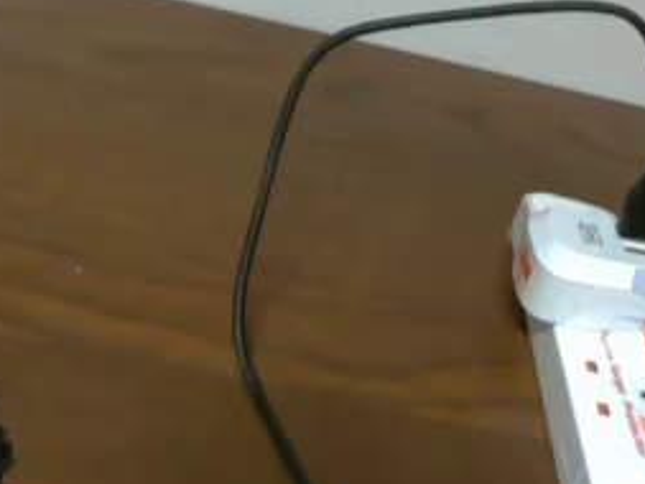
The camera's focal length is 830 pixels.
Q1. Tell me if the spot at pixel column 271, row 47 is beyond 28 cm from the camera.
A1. Yep.

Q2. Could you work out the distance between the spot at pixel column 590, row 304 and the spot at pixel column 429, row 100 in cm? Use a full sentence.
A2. distance from the spot at pixel column 590, row 304 to the spot at pixel column 429, row 100 is roughly 24.4 cm

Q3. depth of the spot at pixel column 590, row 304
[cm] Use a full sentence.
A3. The spot at pixel column 590, row 304 is at a depth of 34.5 cm.

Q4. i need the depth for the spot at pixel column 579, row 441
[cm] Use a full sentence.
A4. Seen from the camera, the spot at pixel column 579, row 441 lies at a depth of 30.7 cm.

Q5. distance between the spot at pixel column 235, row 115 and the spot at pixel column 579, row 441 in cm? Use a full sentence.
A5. Measured in 3D, the distance from the spot at pixel column 235, row 115 to the spot at pixel column 579, row 441 is 27.4 cm.

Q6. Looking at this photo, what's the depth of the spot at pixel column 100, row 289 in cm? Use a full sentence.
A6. The spot at pixel column 100, row 289 lies at roughly 35.2 cm from the camera.

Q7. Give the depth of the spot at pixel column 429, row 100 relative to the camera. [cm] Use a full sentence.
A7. Measured from the camera, the spot at pixel column 429, row 100 is 55.3 cm away.

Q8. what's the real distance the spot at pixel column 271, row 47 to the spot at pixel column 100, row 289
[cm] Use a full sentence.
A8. Between the spot at pixel column 271, row 47 and the spot at pixel column 100, row 289, the distance is 27.3 cm.

